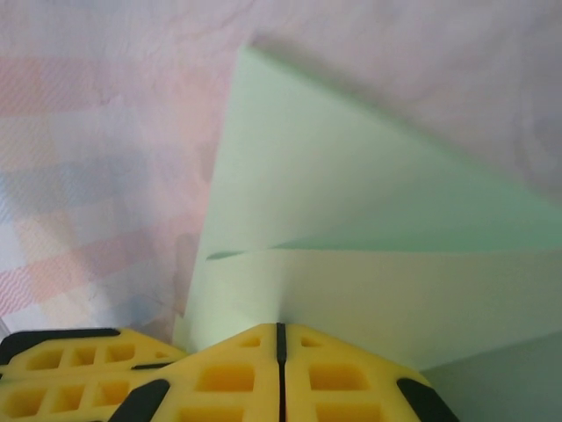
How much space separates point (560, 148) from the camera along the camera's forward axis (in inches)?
1.83

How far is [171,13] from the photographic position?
8.9 cm

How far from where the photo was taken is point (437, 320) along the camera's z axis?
0.07 m

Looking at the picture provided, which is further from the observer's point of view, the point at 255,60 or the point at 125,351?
the point at 125,351

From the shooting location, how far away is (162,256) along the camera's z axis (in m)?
0.13

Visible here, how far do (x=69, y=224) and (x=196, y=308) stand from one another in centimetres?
11.2

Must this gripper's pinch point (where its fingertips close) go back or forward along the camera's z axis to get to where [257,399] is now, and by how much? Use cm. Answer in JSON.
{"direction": "back", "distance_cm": 3.6}

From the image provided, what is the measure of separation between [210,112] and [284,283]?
0.159 feet

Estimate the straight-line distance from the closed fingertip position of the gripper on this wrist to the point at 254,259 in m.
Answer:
0.02

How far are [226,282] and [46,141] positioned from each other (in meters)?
0.14

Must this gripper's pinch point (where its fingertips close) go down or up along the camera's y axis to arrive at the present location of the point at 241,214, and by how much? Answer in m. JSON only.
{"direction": "up", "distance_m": 0.035}

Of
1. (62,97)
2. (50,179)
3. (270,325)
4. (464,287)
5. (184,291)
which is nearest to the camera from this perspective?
(464,287)

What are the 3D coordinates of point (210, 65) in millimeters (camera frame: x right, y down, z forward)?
(-16, -36, 85)

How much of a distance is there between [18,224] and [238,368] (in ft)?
0.93

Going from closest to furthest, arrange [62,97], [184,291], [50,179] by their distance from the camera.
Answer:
[184,291] → [62,97] → [50,179]

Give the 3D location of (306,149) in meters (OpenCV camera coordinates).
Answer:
(0.006, -0.013, 0.074)

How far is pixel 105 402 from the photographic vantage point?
0.358 feet

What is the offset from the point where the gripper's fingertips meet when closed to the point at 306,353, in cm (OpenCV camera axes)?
(0.5, -0.6, -2.1)

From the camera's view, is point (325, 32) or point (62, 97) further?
point (62, 97)

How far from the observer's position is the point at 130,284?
0.514ft

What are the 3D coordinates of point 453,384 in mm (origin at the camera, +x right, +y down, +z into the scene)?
(34, 34, 66)

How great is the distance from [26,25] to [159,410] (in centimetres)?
17.5

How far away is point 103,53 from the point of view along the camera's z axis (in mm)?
116

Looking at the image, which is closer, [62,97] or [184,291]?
[184,291]

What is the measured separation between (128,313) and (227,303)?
0.09m

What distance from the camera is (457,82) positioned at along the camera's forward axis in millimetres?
52

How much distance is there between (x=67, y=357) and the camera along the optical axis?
12.1cm
